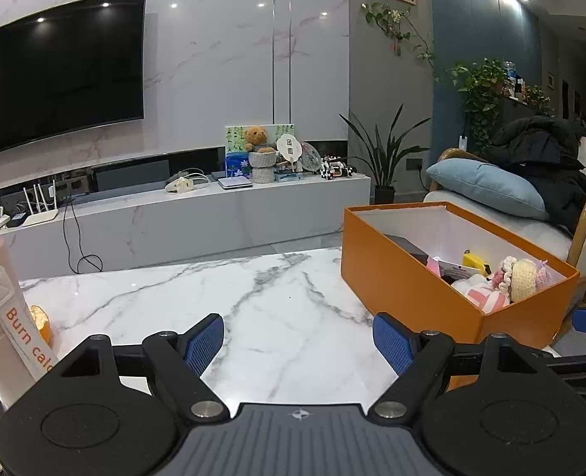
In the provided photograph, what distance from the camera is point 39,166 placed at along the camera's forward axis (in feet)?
3.722

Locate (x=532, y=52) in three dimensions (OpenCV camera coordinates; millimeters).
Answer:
(2609, -2067, 2195)

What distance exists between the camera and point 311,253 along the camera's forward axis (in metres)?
0.559

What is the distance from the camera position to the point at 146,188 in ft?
4.699

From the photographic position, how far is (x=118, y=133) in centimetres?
127.0

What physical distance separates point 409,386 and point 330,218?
156.4 centimetres

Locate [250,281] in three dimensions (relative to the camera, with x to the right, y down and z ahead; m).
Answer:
(-0.066, 0.066, 0.474)

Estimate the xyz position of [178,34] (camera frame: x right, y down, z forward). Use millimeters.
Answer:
(-558, -985, 1200)

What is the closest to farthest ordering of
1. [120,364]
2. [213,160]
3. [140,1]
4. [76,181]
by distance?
[120,364] → [140,1] → [76,181] → [213,160]

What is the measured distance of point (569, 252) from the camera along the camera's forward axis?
54.5 cm

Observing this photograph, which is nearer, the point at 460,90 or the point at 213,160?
the point at 213,160

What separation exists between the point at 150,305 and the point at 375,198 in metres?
1.581

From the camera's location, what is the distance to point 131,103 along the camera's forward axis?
117.6 cm

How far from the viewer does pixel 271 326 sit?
1.228 ft

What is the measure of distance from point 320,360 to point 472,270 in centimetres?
20.3

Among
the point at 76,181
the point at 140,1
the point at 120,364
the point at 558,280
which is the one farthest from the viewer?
the point at 76,181

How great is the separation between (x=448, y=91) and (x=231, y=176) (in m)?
1.671

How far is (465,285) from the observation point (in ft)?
1.012

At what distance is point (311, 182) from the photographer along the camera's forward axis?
1514 mm

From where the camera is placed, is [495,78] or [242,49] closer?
[242,49]

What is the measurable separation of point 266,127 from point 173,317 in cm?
134.7

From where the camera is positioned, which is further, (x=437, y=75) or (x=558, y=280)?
(x=437, y=75)

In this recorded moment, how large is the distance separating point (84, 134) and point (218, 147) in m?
0.707
